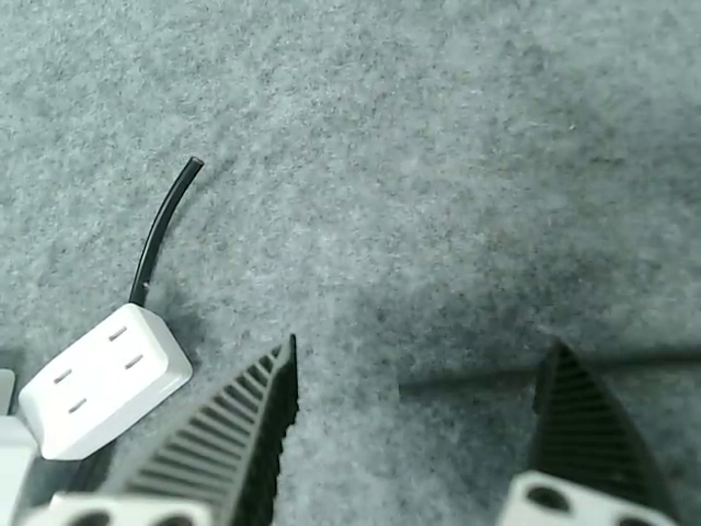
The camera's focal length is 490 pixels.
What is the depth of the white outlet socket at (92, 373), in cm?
14.7
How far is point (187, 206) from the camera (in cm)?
17.6
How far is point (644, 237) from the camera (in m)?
0.133
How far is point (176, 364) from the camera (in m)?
0.147
